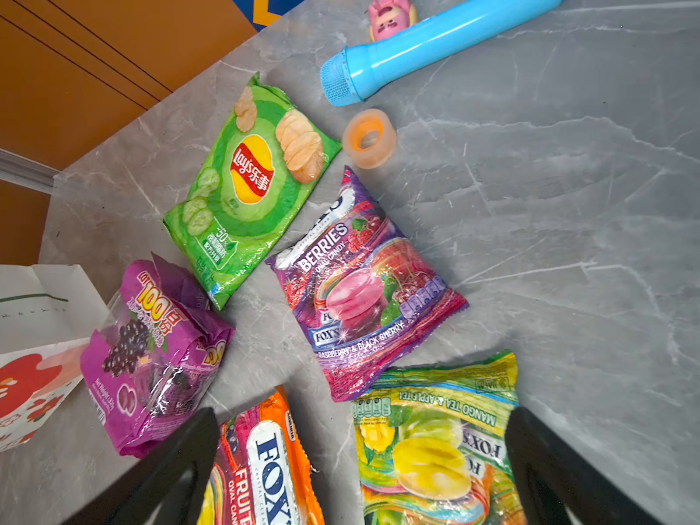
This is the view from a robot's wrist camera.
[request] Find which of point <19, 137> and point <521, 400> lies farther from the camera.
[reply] Point <19, 137>.
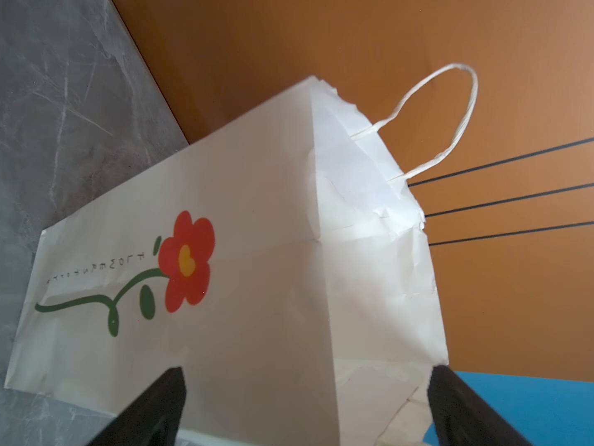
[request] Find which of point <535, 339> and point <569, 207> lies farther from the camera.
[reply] Point <535, 339>.
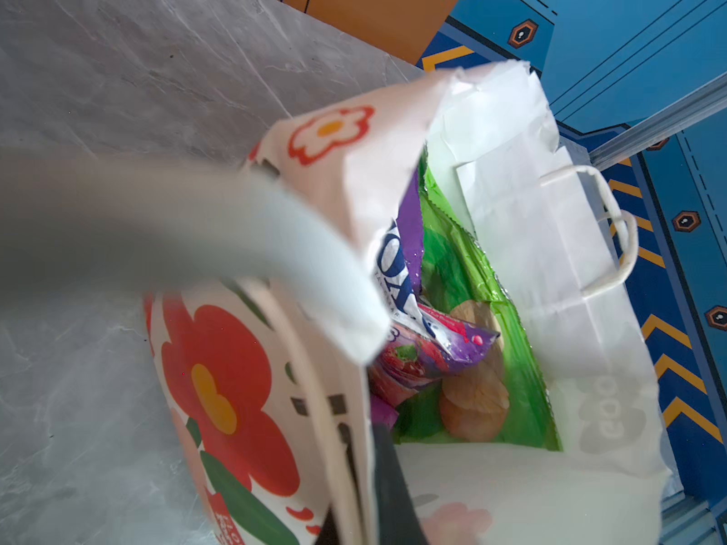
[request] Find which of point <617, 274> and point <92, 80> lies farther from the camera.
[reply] Point <92, 80>.
